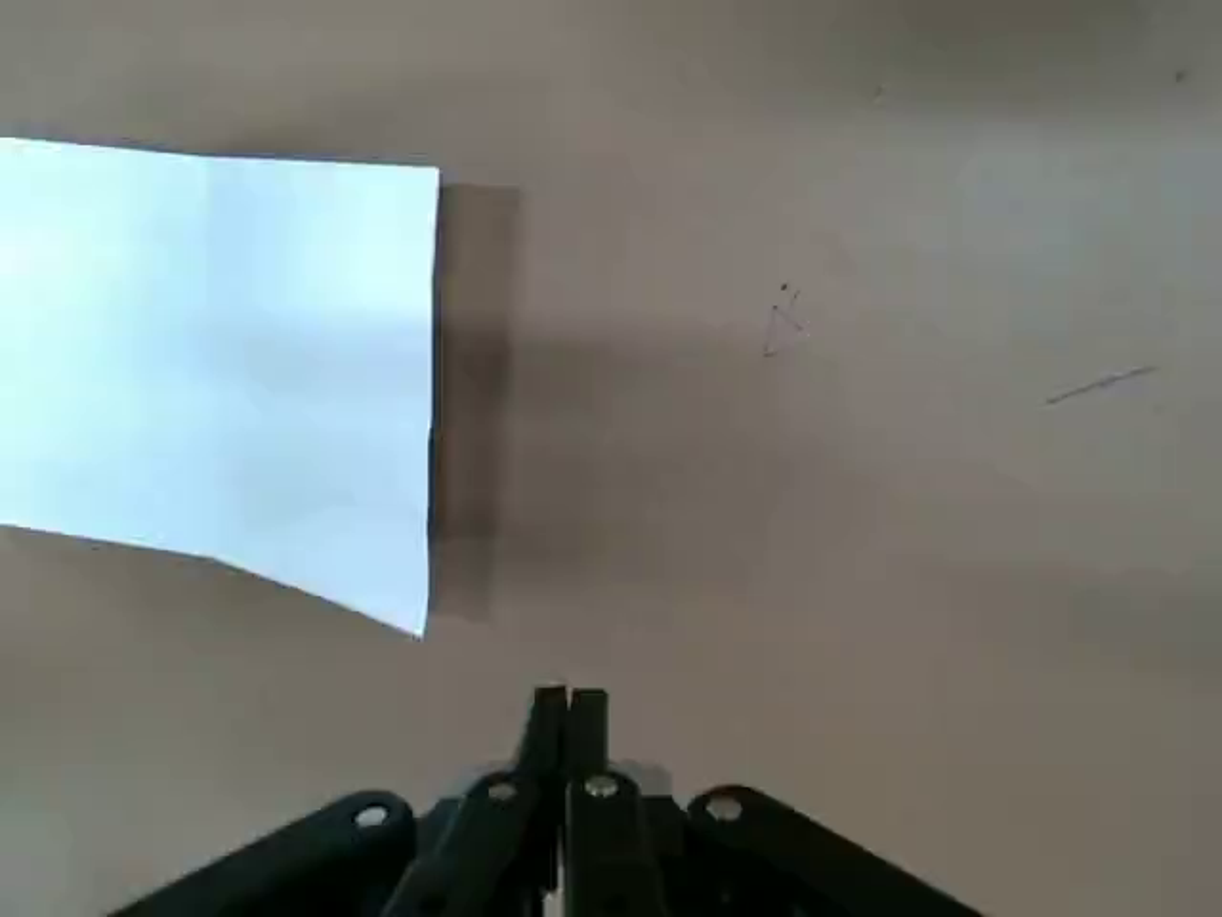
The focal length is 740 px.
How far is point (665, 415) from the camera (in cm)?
33.1
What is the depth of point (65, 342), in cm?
38.9
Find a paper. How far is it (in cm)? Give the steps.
Pixel: (218, 319)
Endpoints: (208, 556), (219, 159)
Apparent size = √((219 - 208)² + (556 - 159)²) = 397 px
Actual size ≈ 20.5 cm
Distance from the camera = focal length · actual size / apparent size = 740 · 20.5 / 397 = 38.2 cm
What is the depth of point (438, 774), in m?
0.401
